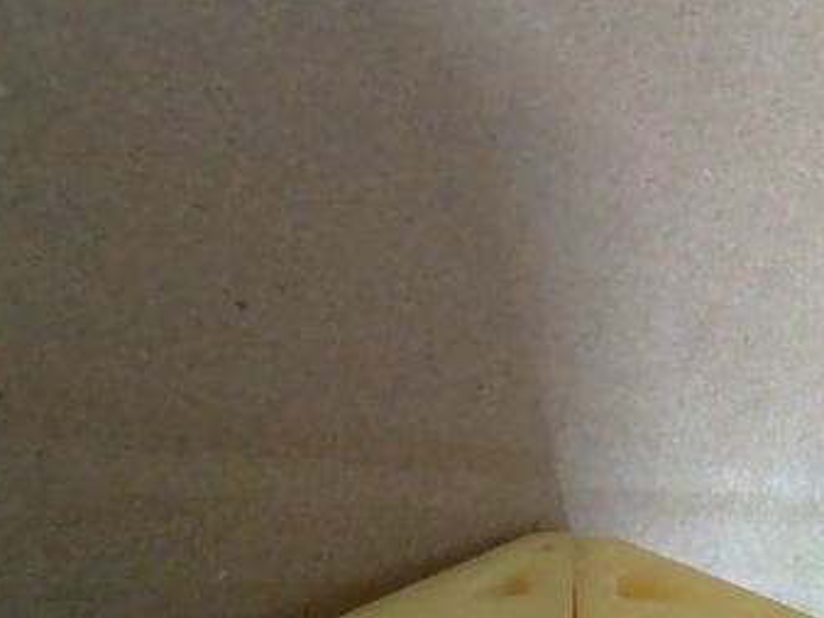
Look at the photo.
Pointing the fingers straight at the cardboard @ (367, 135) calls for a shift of 0.02 m to the left and 0.05 m up.
